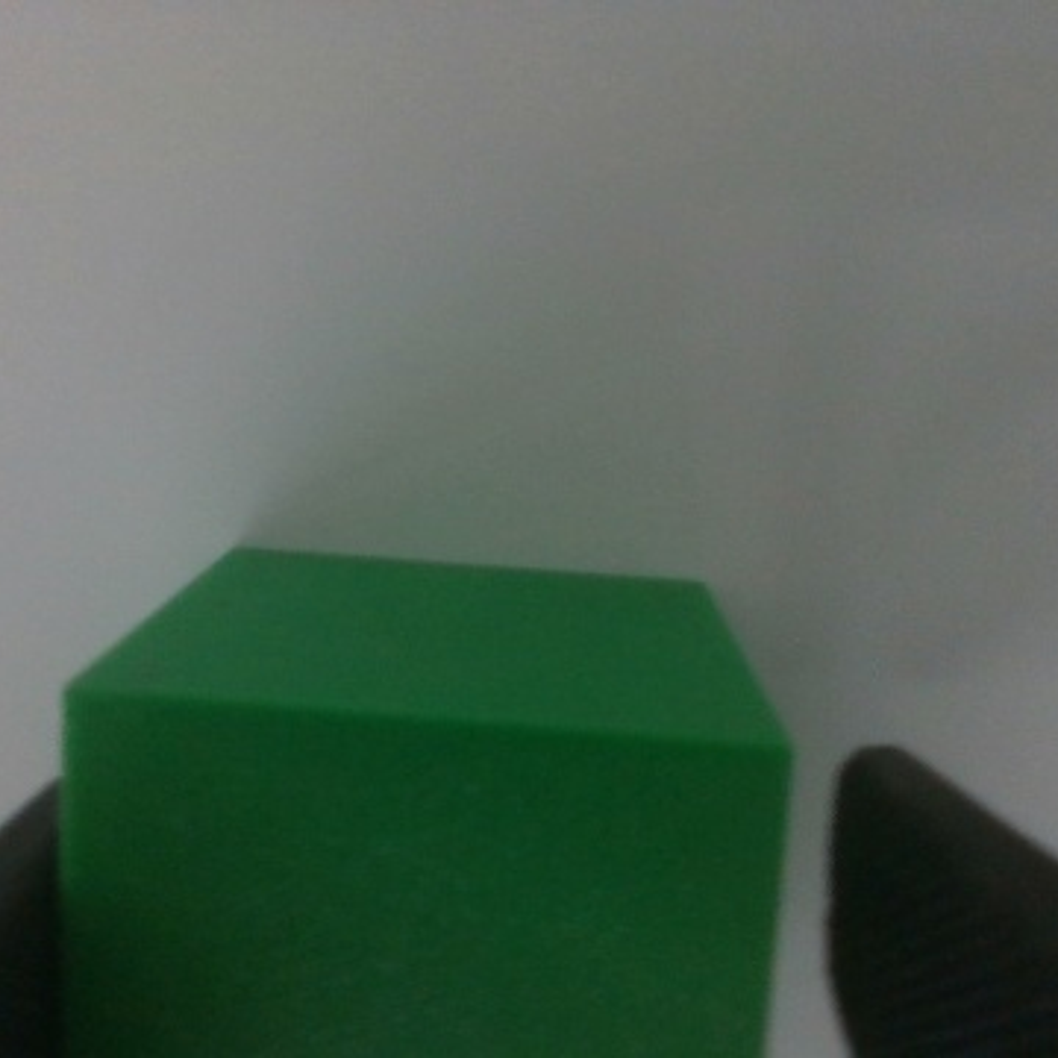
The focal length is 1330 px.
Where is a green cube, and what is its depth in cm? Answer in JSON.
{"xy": [424, 783], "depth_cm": 9.7}
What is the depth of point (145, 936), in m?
0.100
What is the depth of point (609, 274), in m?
0.150
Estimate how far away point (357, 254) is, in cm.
15.2
